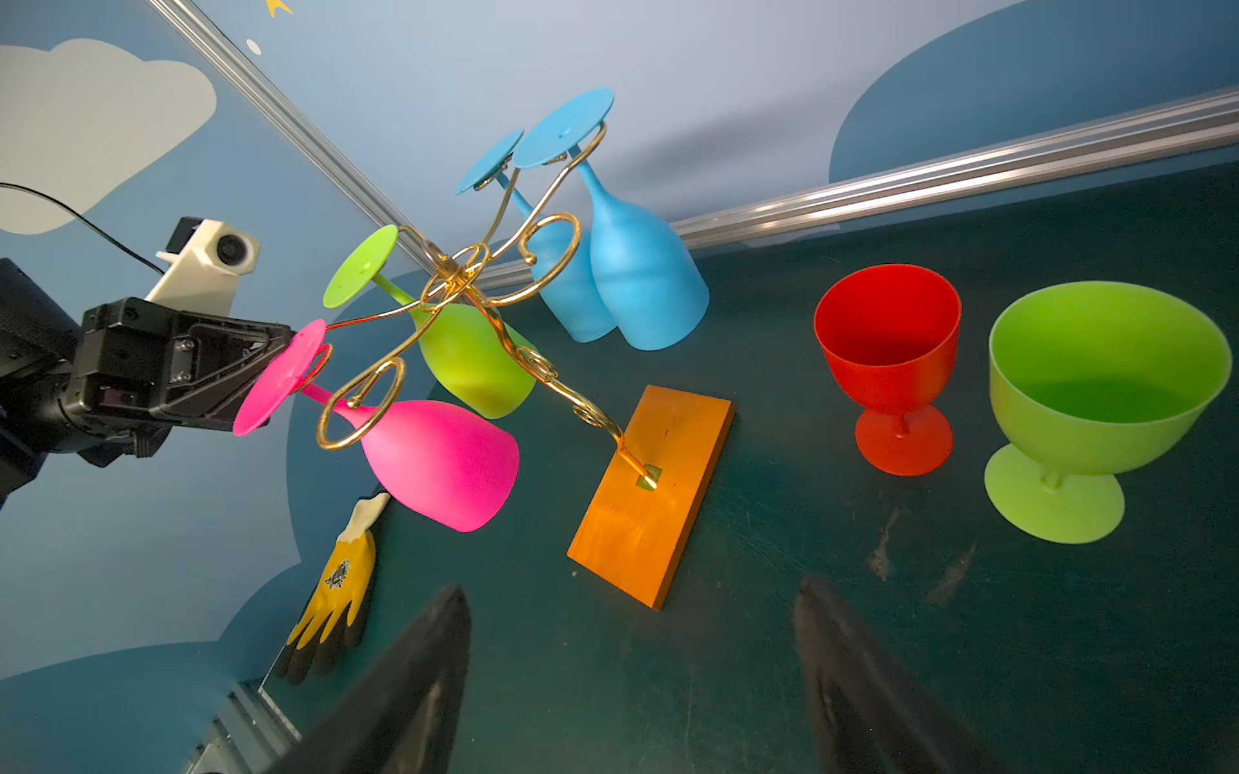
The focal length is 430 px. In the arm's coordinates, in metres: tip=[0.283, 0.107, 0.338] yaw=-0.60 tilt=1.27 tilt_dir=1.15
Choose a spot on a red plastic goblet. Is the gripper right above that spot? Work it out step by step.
Red plastic goblet: at (888, 313)
Going straight down, the gripper lands at: (848, 748)
Error right in the picture ≈ 0.122 m
Error up in the picture ≈ 0.227 m
Picture right, in the arm's axes = (cos(yaw), sin(yaw)) = (cos(-0.60), sin(-0.60)) = (0.825, -0.565)
Picture up, in the arm's axes = (-sin(yaw), cos(yaw)) = (0.565, 0.825)
Move = error right · picture right + error up · picture up = 0.122 · (0.825, -0.565) + 0.227 · (0.565, 0.825) = (0.229, 0.118) m
New position = tip + move = (0.283, 0.107) + (0.229, 0.118) = (0.512, 0.225) m
Length of the move = √(0.229² + 0.118²) = 0.258 m
Lined up (within 0.02 m)? 0.258 ≥ 0.02, so no
